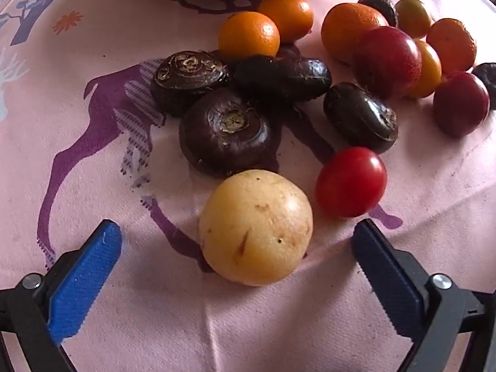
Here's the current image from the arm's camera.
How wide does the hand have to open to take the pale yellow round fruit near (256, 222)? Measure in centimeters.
Looks like 3.8 centimeters.
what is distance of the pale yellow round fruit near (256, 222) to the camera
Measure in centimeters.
It's 8.7 centimeters away.
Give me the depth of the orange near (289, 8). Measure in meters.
The depth is 0.166 meters.
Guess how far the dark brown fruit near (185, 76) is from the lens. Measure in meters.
The depth is 0.134 meters.
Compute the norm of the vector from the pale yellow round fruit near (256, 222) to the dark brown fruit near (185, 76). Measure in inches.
Somewhere around 3.2 inches.
